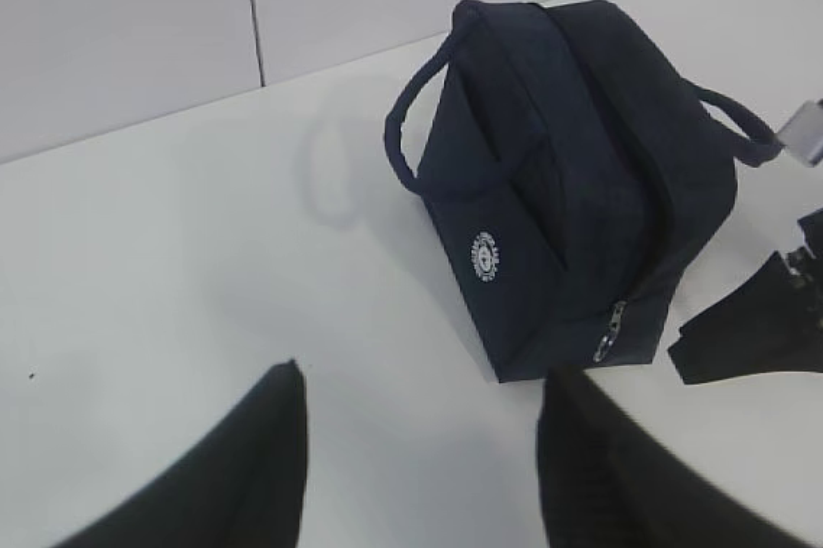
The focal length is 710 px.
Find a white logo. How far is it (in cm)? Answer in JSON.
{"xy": [485, 252], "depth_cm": 48.0}
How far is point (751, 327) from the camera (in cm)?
38.3
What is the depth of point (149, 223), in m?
0.577
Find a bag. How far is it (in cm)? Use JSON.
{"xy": [574, 180], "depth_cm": 38.1}
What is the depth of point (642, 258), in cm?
39.8
